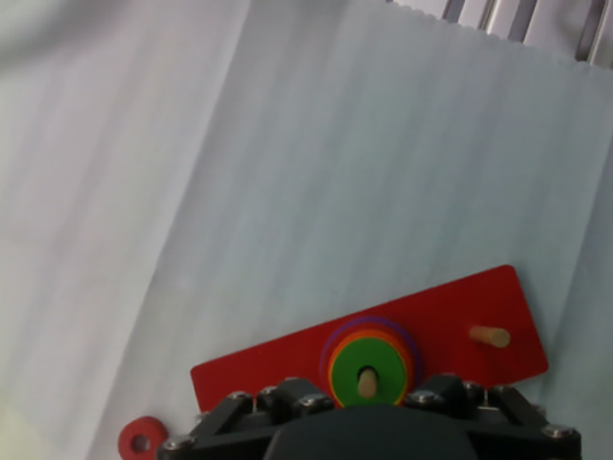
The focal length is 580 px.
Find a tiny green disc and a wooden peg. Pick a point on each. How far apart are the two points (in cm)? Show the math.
Tiny green disc: pixel (368, 352), depth: about 26.9 cm
Wooden peg: pixel (493, 336), depth: about 24.6 cm
Offset across the image: about 5.5 cm
Depth offset = 26.9 - 24.6 = 2.3 cm
Total distance = sqrt(offset across the image^2 + depth offset^2) = sqrt(5.5^2 + 2.3^2) = 6.0 cm
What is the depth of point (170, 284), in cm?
31.5
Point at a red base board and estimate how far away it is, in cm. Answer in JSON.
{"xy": [479, 300], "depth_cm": 30.5}
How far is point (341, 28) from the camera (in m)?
0.333
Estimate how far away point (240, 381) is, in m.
0.299
